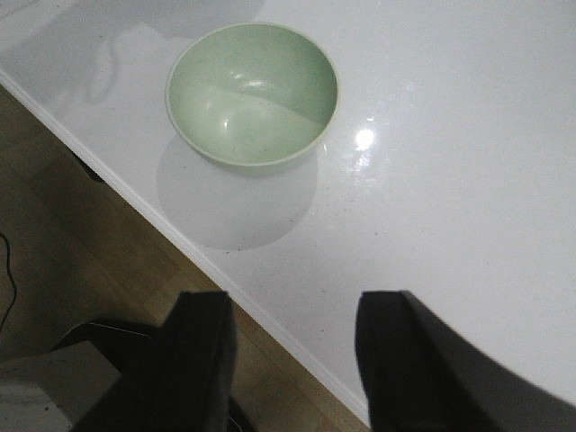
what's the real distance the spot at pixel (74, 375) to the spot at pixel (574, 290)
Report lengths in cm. Around 76.1 cm.
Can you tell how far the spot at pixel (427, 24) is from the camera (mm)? Estimated at 468 mm.
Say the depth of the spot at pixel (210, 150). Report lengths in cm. 37.5 cm from the camera.
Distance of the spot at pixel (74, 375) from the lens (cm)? Depth: 77.4 cm.
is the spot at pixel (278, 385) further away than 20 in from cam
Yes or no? yes
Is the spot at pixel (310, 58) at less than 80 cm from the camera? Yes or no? yes
